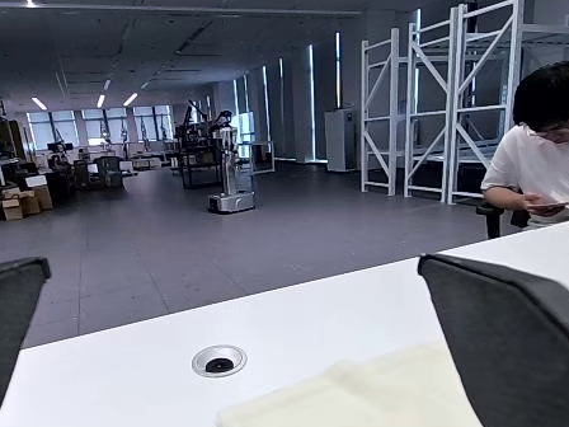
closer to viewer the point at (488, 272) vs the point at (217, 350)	the point at (488, 272)
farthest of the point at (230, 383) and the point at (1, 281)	the point at (230, 383)
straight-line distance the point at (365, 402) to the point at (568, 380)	34.3 centimetres
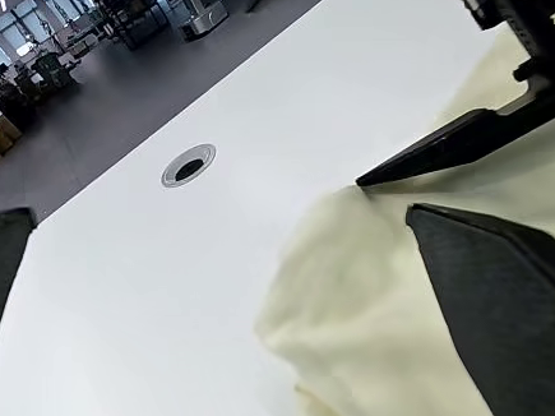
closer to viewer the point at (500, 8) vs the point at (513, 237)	the point at (513, 237)
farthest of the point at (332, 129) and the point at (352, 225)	the point at (332, 129)
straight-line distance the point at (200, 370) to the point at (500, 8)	22.3 centimetres
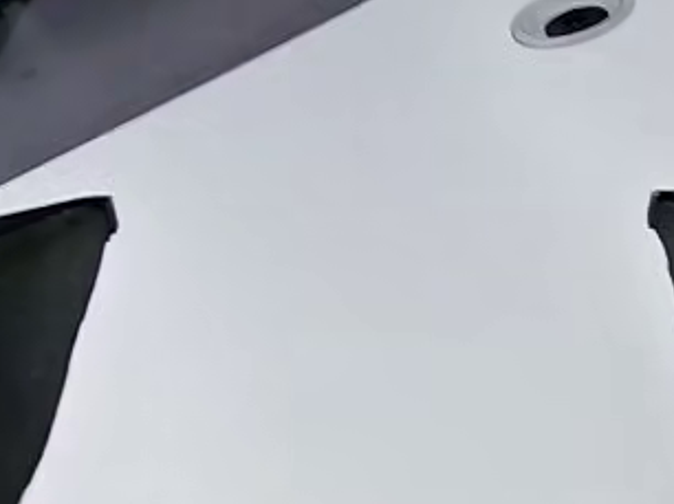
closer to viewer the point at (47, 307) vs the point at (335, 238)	the point at (47, 307)
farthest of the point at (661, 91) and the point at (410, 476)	the point at (661, 91)
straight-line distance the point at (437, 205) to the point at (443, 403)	10.4 centimetres
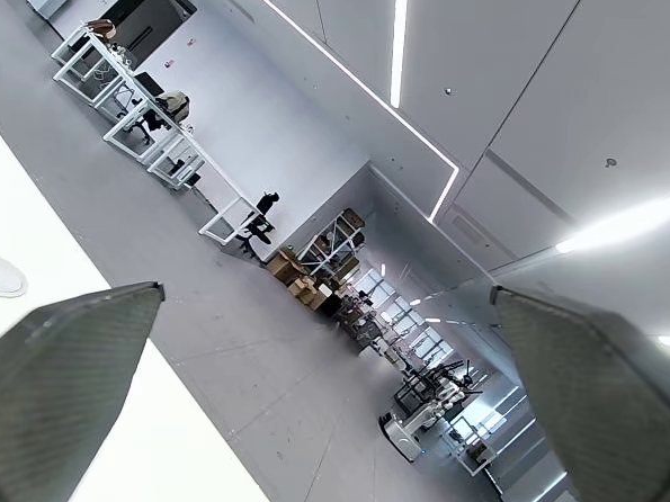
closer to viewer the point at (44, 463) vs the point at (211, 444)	the point at (44, 463)
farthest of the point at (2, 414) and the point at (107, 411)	the point at (107, 411)
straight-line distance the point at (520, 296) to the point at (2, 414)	9.9 centimetres
